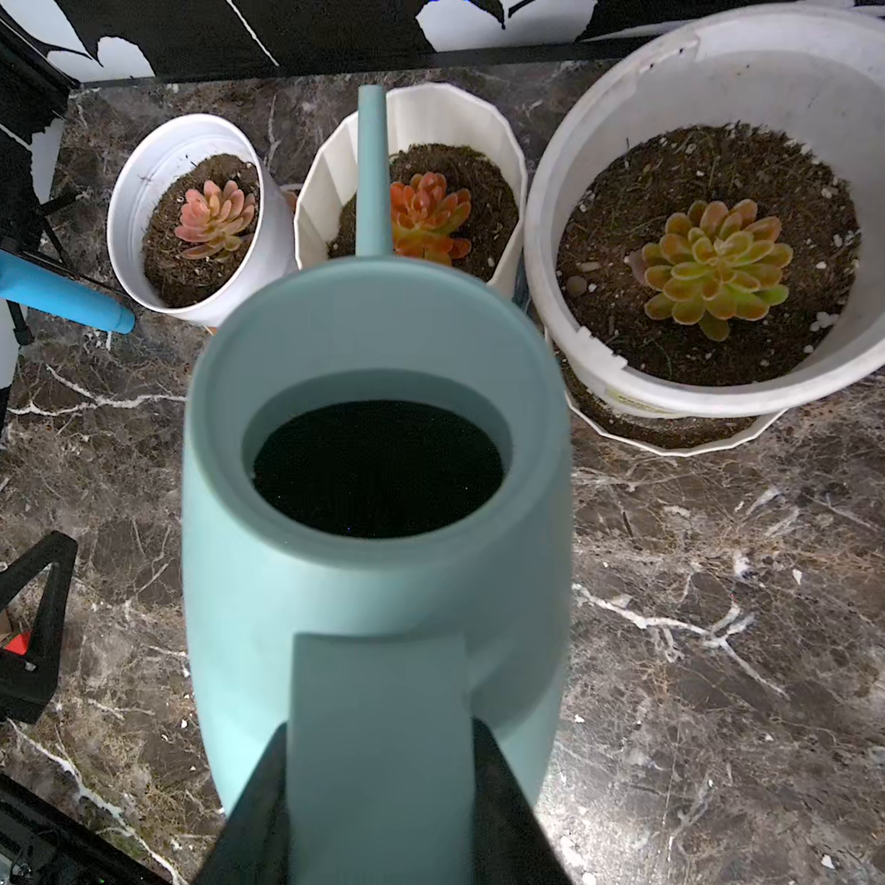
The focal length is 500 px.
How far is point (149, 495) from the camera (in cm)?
49.1
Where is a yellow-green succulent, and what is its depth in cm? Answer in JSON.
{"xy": [717, 262], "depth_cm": 23.5}
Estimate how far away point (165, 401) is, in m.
0.491
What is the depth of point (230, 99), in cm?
48.9
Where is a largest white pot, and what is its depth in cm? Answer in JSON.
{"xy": [826, 75], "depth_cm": 21.8}
